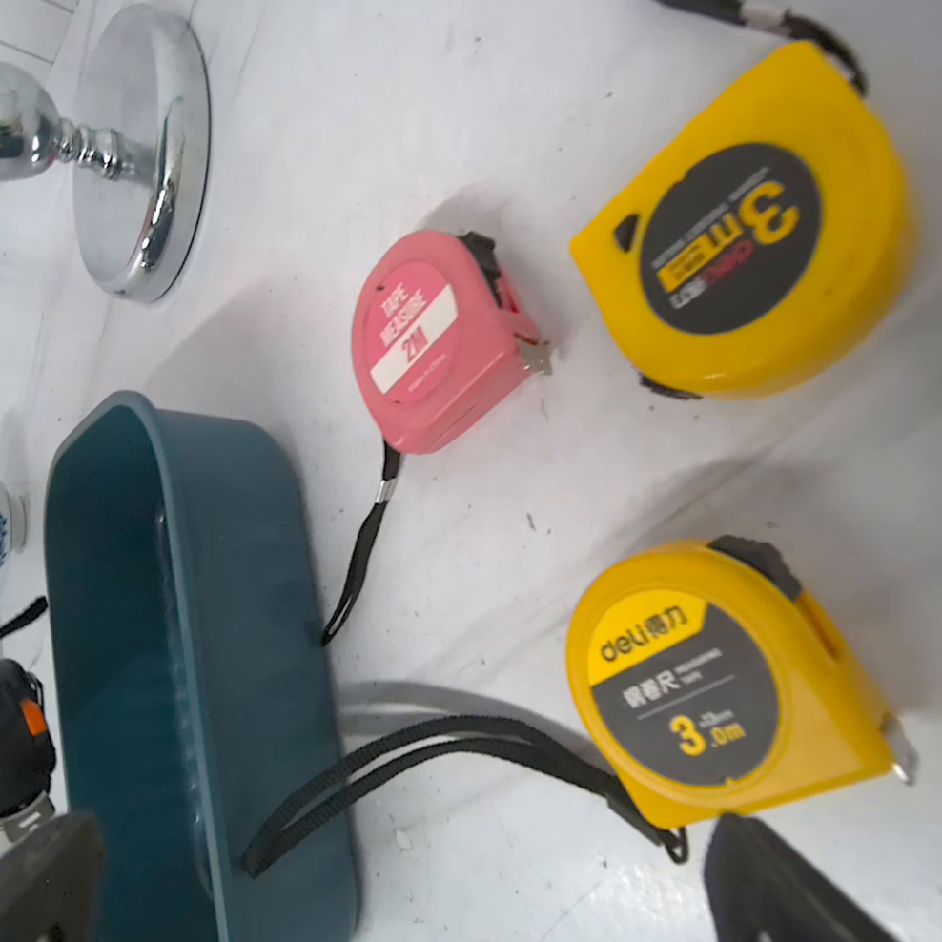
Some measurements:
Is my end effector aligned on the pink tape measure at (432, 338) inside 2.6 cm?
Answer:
no
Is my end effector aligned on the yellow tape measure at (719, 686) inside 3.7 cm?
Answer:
no
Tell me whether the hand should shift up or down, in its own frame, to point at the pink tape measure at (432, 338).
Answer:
up
